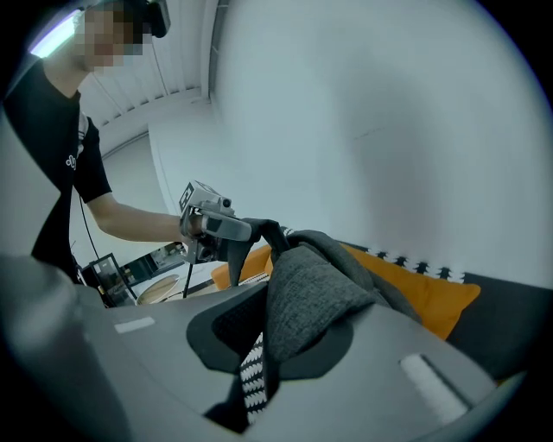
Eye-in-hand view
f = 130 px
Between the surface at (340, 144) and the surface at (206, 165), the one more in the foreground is the surface at (340, 144).
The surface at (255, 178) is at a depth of 107cm.
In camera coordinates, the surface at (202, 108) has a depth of 145cm.
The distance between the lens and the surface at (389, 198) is 30cm.
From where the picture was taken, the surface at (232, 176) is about 170cm away.
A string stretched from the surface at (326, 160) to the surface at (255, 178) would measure 73cm.
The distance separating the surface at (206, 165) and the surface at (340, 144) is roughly 174cm.
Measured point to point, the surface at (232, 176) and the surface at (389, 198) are 177cm apart.
